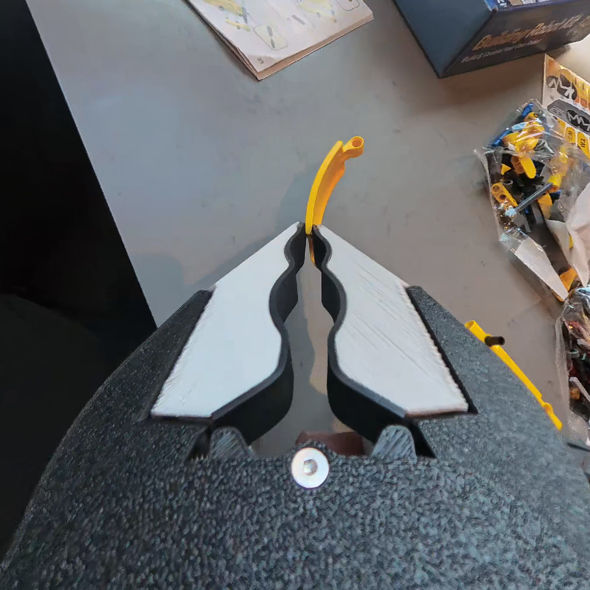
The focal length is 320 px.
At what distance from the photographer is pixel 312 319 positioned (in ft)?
0.59

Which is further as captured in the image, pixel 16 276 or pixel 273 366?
pixel 16 276

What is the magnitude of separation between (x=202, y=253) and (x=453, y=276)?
160 millimetres

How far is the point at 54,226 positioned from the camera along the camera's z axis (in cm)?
32.1

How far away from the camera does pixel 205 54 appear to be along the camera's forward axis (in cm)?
18.8

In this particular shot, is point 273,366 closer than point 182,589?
No

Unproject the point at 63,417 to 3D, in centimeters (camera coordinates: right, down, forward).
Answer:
(-14.6, 7.5, 22.6)

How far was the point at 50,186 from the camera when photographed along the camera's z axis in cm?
31.0

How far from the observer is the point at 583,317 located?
22.1 cm

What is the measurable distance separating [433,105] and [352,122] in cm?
8.0

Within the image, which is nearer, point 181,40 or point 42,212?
point 181,40

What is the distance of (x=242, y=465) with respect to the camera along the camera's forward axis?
0.06 meters

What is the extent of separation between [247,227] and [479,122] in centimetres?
21.8

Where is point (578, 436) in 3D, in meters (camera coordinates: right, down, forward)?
(0.180, 0.088, 0.206)

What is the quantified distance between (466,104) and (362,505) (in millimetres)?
302

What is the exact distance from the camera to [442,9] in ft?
0.69

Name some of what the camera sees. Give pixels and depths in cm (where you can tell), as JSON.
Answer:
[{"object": "straight yellow strip", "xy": [512, 372]}, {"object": "grey table", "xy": [186, 133], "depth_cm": 17.7}]

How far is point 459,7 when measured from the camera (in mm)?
200
